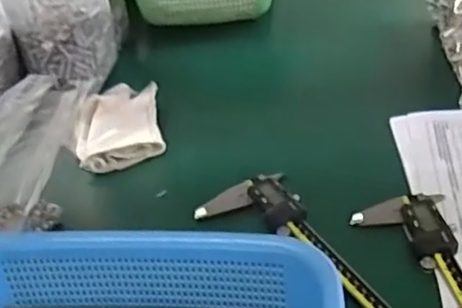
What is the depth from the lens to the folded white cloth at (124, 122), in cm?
64.0
